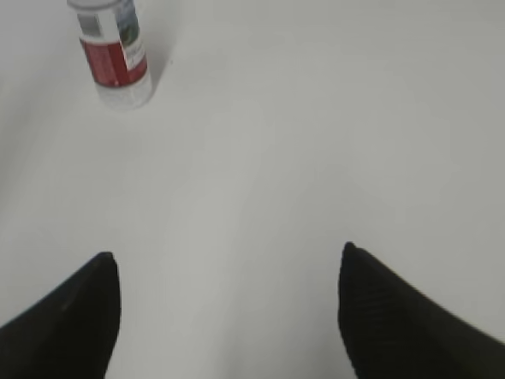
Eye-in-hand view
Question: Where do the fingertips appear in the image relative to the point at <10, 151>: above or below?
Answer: below

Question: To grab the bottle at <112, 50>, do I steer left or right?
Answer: left

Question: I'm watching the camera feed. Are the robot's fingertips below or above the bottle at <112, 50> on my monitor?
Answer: below

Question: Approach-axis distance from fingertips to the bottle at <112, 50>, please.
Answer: 344 mm

